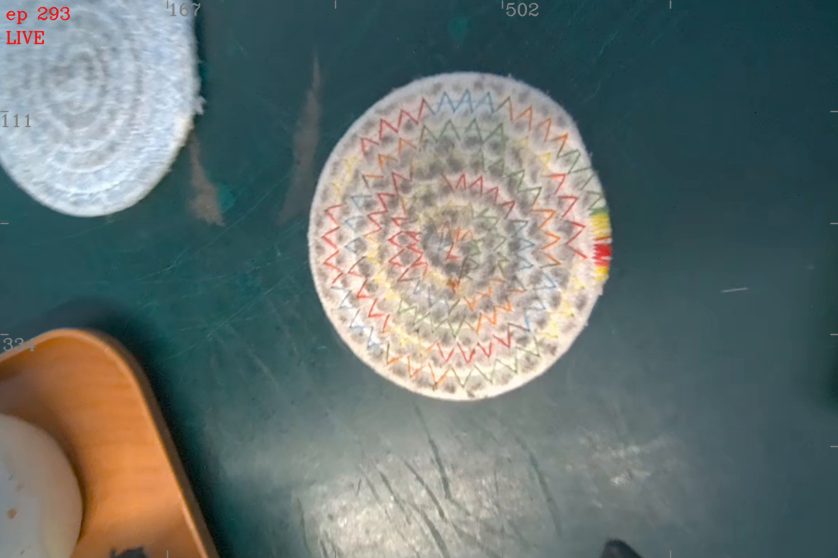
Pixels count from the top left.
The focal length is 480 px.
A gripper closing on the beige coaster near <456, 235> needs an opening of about 4.1 inches.
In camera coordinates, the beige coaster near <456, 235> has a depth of 6.8 inches.
